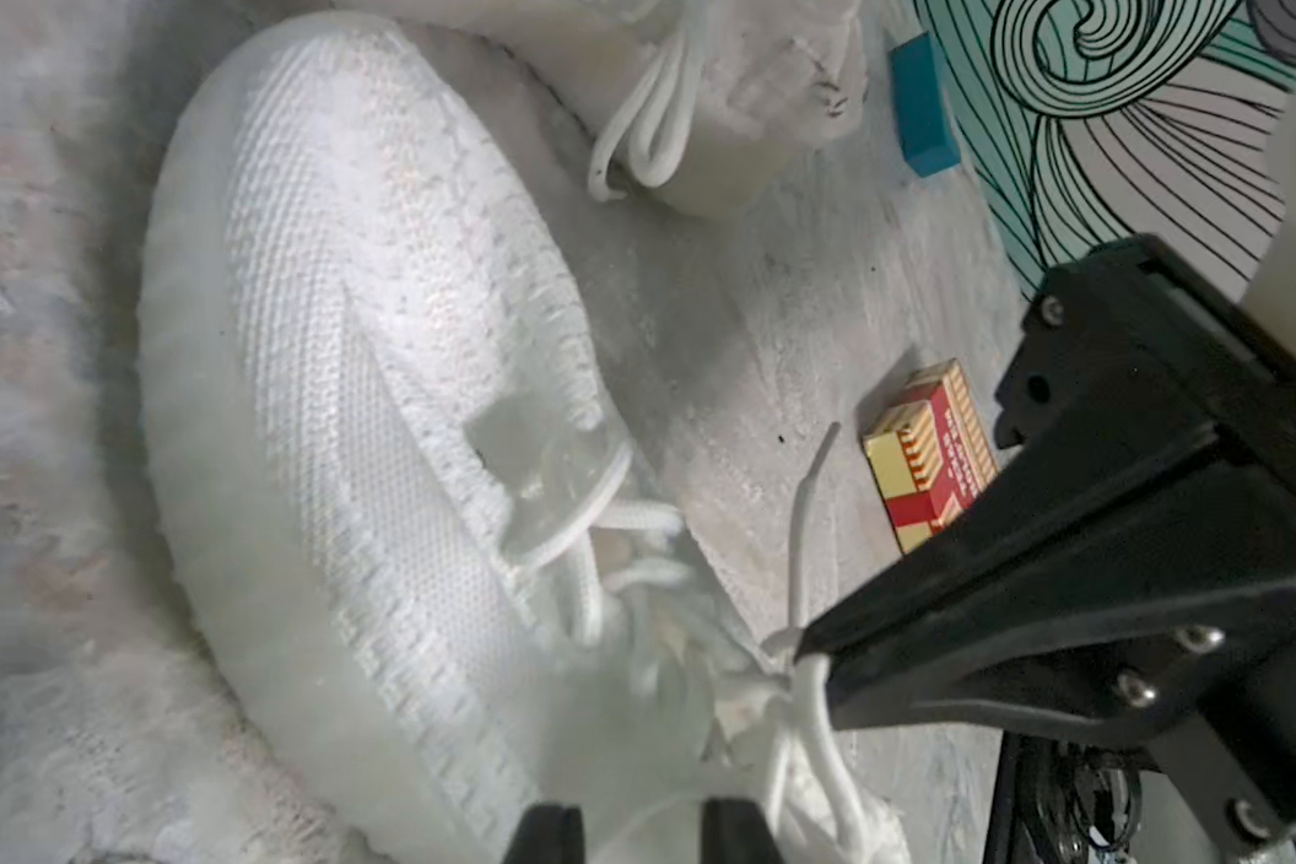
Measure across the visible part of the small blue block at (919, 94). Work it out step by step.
Real size ~ 8.0 cm
Opposite edges: (909, 41), (934, 173)
Size in pixels = sqrt((934 - 909)**2 + (173 - 41)**2) = 134 px
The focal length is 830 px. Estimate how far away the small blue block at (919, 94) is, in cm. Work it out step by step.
Depth = focal length * real size / size in pixels = 830 * 8.0 / 134 = 49.6 cm
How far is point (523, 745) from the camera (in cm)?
14.0
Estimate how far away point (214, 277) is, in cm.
13.1
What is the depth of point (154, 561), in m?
0.136
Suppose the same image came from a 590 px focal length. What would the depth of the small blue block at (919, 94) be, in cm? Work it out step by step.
Depth = focal length * real size / size in pixels = 590 * 8.0 / 134 = 35.2 cm
